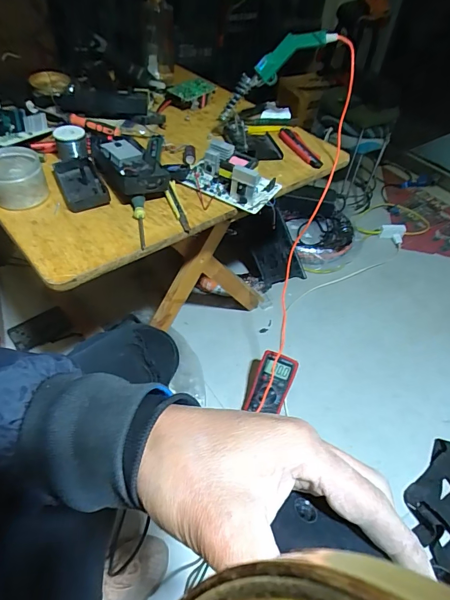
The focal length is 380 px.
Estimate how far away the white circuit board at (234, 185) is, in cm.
67.6
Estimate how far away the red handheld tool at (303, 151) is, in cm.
80.8
